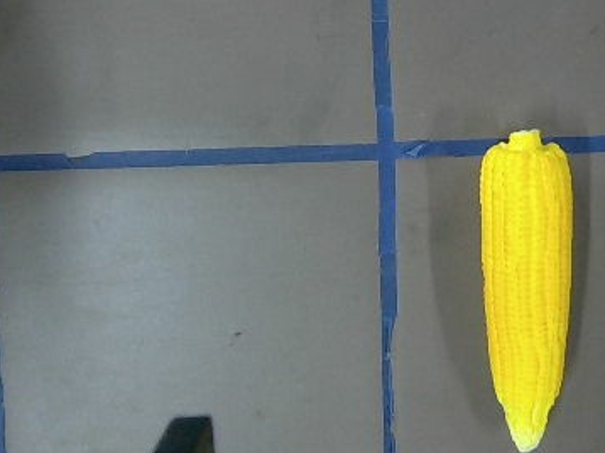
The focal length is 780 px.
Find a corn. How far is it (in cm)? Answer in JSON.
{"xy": [528, 203], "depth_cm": 42.4}
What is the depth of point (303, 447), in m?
0.49
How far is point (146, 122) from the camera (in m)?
0.46
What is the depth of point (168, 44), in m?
0.46
